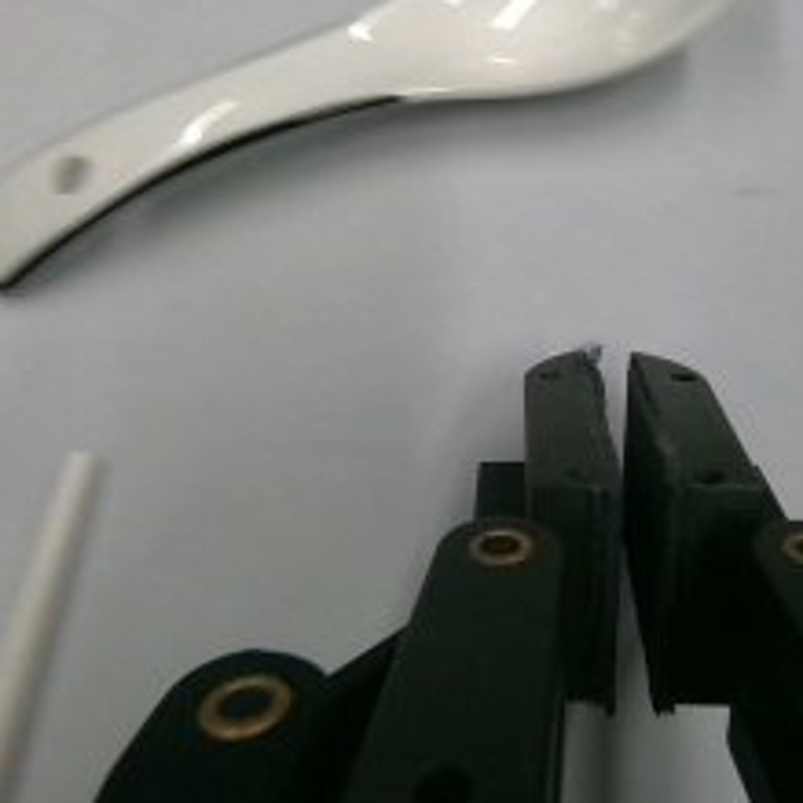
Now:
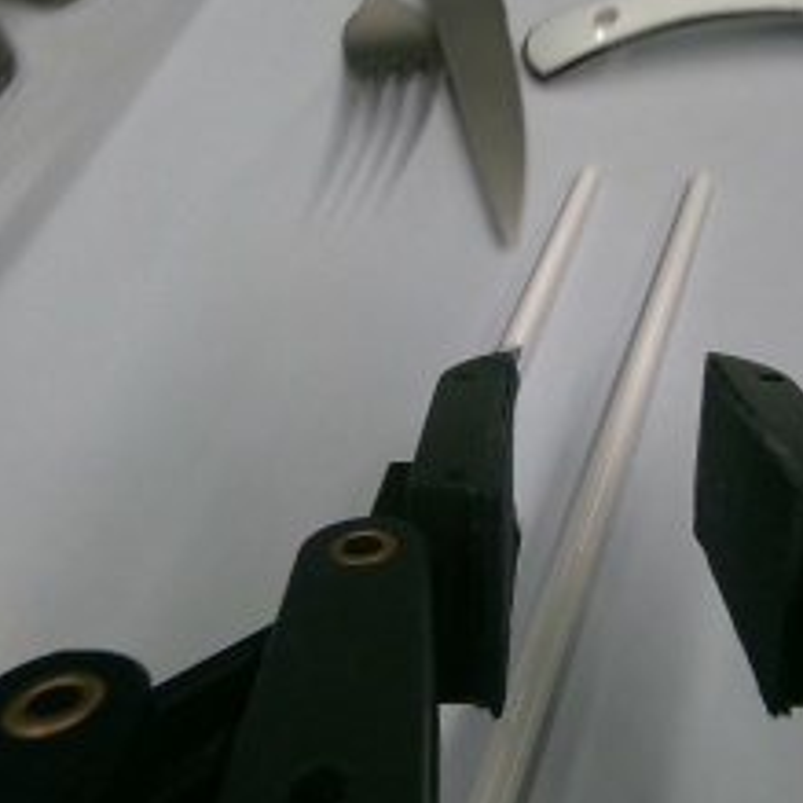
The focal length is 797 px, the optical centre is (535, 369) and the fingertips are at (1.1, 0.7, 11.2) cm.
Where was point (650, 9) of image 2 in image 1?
[146, 143]
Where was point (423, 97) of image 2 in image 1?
out of view
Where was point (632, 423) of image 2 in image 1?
out of view
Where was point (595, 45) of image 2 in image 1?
[79, 216]
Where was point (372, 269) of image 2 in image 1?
out of view
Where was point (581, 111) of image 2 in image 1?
[73, 330]
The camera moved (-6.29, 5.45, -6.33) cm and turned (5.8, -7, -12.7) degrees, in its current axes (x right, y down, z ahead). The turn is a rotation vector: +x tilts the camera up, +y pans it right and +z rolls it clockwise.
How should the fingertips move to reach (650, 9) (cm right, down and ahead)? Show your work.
Same point in image 1: (146, 143)
Lens distortion: small
Without the rotation = (146, 143) rotated by (-5.8, 7, 12.7) degrees = (313, 172)
Disparity in x = 313 - 650 = -337 px
Pixels from centre = 313 - 535 = -222 px
Depth = (focal length * move right - pixels from centre * move ahead) / disparity = (797 * (-6.29) - (-222) * (-6.33)) / (-337) = (-5013.13 - 1405.26) / (-337) = -6418.39 / (-337) = 19.0 cm
Right of the camera = (x - centre x) * depth / focal length = (650 - 535) * 19.0 / 797 = 2.7 cm
Down from the camera = (y - centre y) * depth / focal length = (9 - 369) * 19.0 / 797 = -8.6 cm
From the fingertips = (right, down, depth) - fingertips = (2.7, -8.6, 19.0) - (1.1, 0.7, 11.2) = (1.6, -9.3, 7.8) cm
Between the fingers? no
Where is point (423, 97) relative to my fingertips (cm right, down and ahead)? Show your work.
Same point in image 1: out of view, so can't triangulate
Depth ≈ 18.9 cm
Right of the camera = (x - centre x) * depth / focal length = (423 - 535) * 18.9 / 797 = -2.7 cm
Down from the camera = (y - centre y) * depth / focal length = (97 - 369) * 18.9 / 797 = -6.5 cm
From the fingertips = (right, down, depth) - fingertips = (-2.7, -6.5, 18.9) - (1.1, 0.7, 11.2) = (-3.8, -7.2, 7.7) cm
Between the fingers? no
